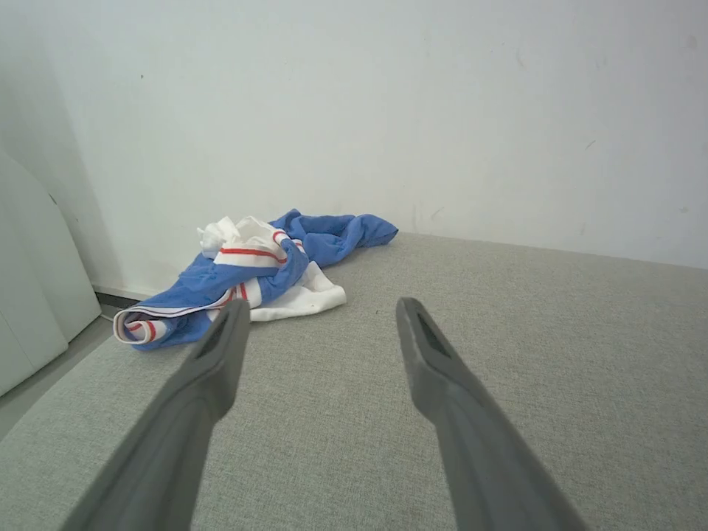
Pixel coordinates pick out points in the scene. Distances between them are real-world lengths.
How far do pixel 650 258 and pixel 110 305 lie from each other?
51.26 inches

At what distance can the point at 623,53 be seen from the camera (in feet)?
1.58

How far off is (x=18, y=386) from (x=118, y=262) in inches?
14.22

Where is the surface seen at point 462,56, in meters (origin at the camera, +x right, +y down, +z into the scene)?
(0.159, -0.308, 0.535)

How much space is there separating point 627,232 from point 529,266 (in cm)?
28.3

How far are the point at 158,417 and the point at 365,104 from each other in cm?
61.6

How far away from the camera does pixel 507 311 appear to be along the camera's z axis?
13.67 inches

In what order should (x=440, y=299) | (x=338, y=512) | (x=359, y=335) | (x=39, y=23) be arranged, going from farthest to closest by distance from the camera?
(x=39, y=23)
(x=440, y=299)
(x=359, y=335)
(x=338, y=512)

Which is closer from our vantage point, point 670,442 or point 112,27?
point 670,442

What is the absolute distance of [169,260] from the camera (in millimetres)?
914

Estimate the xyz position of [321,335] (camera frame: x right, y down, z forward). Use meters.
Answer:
(-0.029, 0.062, 0.325)

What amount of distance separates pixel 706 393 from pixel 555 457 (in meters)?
0.14

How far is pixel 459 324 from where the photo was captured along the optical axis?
332mm

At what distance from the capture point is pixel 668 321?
0.34 metres

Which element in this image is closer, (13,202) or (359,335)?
(359,335)

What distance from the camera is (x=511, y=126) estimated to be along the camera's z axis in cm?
56.2

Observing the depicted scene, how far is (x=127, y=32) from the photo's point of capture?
25.52 inches

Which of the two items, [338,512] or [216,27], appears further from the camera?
[216,27]

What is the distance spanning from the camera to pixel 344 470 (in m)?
0.23

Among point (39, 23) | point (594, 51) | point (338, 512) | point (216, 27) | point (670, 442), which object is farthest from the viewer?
point (39, 23)

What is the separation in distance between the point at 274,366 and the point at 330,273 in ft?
0.48

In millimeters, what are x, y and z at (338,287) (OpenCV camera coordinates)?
(-15, 22, 353)

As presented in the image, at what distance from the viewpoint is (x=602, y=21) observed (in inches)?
18.57
